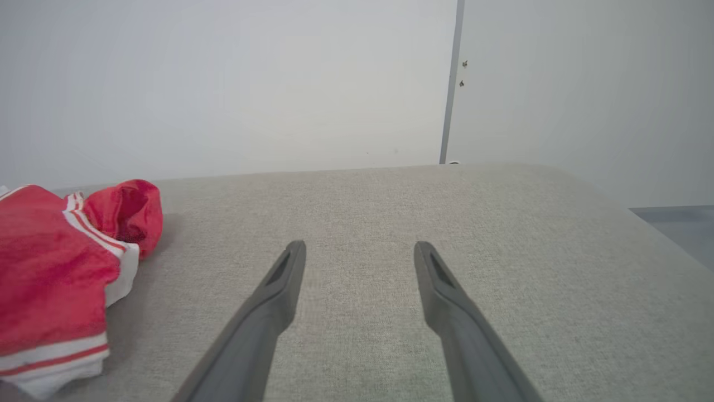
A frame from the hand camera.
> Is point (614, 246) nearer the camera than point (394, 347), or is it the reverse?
point (394, 347)
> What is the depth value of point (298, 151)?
23.9 inches
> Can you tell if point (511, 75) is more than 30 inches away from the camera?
no
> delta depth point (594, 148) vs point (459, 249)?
17.2 inches
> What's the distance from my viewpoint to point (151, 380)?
6.5 inches
